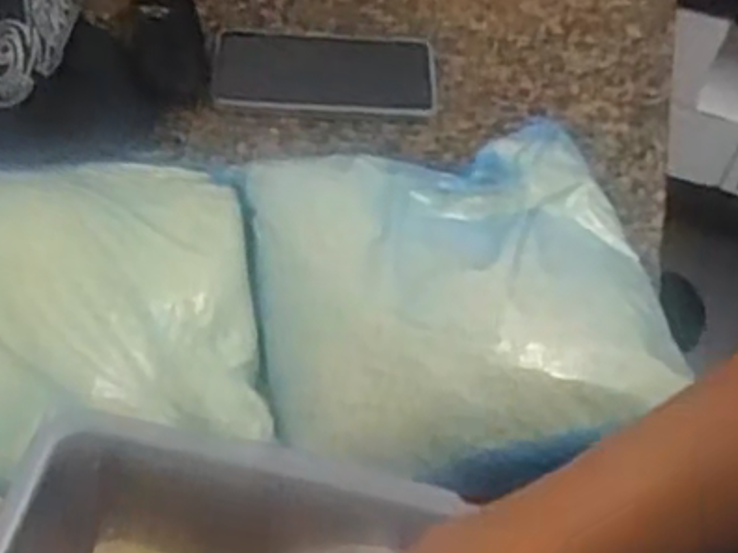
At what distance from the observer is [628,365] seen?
0.659 metres

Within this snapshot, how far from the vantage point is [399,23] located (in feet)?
2.946

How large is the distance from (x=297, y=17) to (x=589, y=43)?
0.234 m

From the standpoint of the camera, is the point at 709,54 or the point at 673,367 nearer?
the point at 673,367

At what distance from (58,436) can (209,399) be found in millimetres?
118

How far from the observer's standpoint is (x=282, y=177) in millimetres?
727

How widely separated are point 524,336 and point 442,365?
0.052 metres

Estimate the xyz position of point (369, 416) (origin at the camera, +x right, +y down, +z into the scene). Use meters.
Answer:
(0.000, 0.079, 0.635)

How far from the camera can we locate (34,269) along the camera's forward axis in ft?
2.111

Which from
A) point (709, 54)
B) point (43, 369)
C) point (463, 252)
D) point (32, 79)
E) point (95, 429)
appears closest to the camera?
point (95, 429)

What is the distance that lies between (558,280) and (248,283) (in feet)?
0.618

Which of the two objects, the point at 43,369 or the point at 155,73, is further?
the point at 155,73

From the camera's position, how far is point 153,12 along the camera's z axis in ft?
2.825

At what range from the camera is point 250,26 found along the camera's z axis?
34.72 inches

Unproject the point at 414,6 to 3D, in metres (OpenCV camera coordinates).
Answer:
(0.036, -0.217, 0.906)

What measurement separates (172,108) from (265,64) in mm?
81

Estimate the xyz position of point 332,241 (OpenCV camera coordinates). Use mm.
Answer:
(-22, -22, 689)

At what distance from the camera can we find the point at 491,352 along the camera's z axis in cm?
64.4

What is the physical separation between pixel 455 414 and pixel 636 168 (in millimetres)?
292

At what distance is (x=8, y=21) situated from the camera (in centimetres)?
75.0

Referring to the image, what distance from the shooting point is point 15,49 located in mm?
759

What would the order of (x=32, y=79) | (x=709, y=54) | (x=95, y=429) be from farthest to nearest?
(x=709, y=54)
(x=32, y=79)
(x=95, y=429)

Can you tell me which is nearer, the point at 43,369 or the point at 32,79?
the point at 43,369
